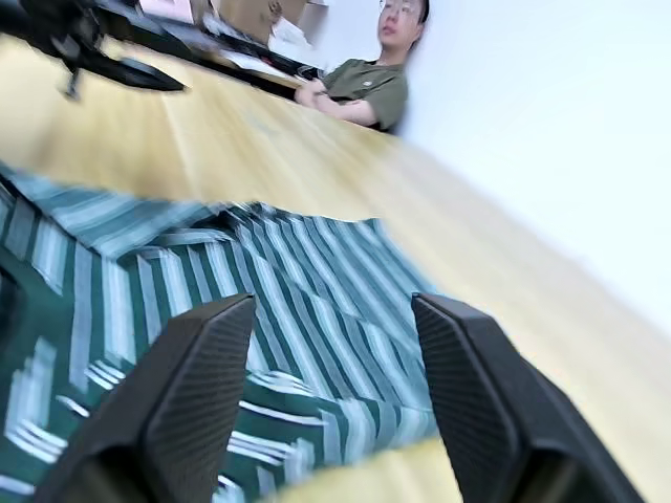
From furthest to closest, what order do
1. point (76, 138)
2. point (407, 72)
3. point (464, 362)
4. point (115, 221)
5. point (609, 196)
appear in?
point (407, 72), point (609, 196), point (76, 138), point (115, 221), point (464, 362)

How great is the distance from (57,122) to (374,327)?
403 mm

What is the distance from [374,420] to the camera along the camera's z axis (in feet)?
0.663

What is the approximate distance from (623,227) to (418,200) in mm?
403

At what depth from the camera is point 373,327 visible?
0.900 ft

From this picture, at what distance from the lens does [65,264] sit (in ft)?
0.671

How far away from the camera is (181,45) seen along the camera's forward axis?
274 millimetres

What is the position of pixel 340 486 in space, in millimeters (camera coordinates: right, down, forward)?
(3, 116, 170)

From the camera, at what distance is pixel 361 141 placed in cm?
80.1

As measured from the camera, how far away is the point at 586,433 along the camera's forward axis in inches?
1.99

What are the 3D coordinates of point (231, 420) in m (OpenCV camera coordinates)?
(-0.027, 0.039, 0.082)

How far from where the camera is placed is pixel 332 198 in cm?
45.7

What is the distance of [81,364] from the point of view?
0.166m

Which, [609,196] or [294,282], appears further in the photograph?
[609,196]

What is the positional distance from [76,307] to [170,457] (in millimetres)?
181

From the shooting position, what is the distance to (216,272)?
0.251 m

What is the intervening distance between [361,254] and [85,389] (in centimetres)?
26.7

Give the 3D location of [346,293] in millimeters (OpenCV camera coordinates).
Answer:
(11, 23, 297)

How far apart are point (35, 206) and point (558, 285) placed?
0.662 meters

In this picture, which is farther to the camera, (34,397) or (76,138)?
(76,138)

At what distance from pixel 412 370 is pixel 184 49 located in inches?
13.12

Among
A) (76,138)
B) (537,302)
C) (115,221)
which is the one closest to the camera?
(115,221)

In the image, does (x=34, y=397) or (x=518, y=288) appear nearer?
(x=34, y=397)
